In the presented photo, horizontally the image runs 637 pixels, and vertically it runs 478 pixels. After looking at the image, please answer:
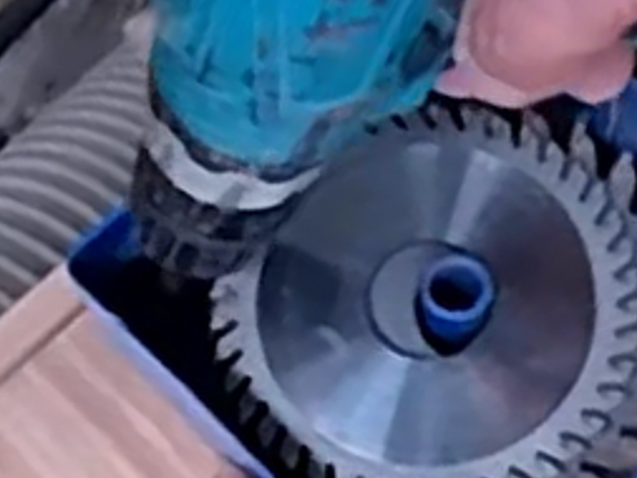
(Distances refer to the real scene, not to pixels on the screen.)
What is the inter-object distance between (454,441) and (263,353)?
0.057m

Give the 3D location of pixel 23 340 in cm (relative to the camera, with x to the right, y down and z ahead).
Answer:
(-8.3, 2.9, 47.6)

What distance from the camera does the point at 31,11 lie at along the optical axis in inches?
52.67

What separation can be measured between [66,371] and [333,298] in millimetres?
83

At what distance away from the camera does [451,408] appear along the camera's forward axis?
0.436 metres

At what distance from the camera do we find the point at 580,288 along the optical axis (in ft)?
1.452

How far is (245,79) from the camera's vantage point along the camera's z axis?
0.335 m

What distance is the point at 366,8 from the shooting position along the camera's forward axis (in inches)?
12.39

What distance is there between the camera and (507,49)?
31.6 cm

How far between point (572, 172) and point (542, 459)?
82 millimetres

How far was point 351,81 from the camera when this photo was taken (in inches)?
13.18

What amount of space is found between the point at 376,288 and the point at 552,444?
0.065 m

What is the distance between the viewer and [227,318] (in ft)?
1.465

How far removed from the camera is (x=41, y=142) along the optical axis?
627mm

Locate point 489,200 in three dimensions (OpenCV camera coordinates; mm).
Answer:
(48, -11, 454)

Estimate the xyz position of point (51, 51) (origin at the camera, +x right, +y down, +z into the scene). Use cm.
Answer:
(-21.1, -15.0, 132.9)

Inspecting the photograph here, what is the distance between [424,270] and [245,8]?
0.140m
